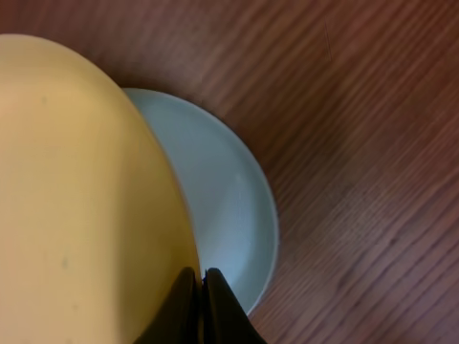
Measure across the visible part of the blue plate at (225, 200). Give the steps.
Actual size ≈ 14.3 cm
Edge pixels: (180, 99), (262, 294)
Size in pixels = sqrt((262 - 180)^2 + (294 - 99)^2) = 212 px
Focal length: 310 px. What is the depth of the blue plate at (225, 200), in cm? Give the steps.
Distance from the camera = focal length * actual size / size in pixels = 310 * 14.3 / 212 = 20.9 cm
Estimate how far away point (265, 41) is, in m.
0.189
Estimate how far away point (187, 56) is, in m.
0.195
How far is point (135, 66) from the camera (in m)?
0.199
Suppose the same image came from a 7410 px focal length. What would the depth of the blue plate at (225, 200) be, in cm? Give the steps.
Distance from the camera = focal length * actual size / size in pixels = 7410 * 14.3 / 212 = 499.8 cm
